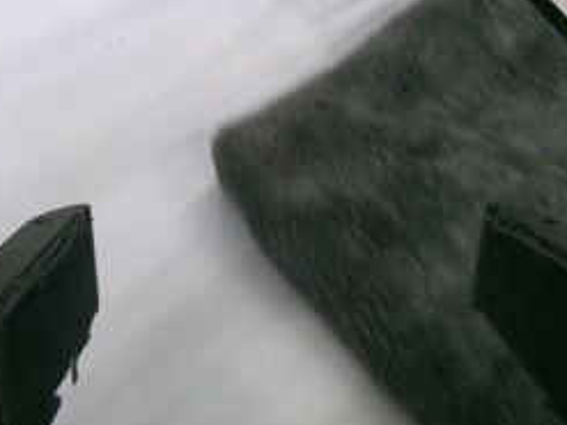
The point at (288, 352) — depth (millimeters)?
Around 153 mm.

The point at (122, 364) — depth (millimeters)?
Around 141 mm.

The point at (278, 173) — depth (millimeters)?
Around 163 mm.

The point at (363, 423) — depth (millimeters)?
Around 148 mm.

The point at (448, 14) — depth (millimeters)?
Around 189 mm.

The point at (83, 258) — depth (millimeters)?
Around 86 mm.

